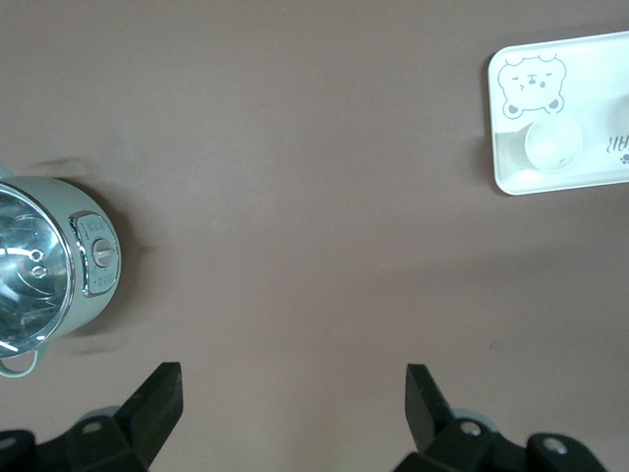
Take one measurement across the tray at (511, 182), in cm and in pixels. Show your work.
Real span ≈ 22.5 cm
Edge pixels: (556, 40), (567, 189)
Apparent span = √((567 - 556)² + (189 - 40)²) = 149 px
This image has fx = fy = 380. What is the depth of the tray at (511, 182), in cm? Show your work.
Depth = focal length × real span / apparent span = 380 × 22.5 / 149 = 57.4 cm
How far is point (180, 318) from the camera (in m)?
0.635
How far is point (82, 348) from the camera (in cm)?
64.4
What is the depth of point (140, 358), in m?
0.645
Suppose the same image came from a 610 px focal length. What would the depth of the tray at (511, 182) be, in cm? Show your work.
Depth = focal length × real span / apparent span = 610 × 22.5 / 149 = 92.1 cm
